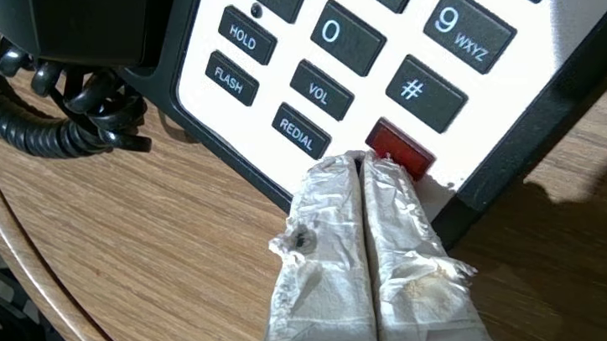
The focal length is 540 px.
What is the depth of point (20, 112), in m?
0.202
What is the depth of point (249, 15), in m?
0.115
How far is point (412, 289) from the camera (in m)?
0.085
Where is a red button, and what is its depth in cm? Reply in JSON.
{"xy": [392, 146], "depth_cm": 11.3}
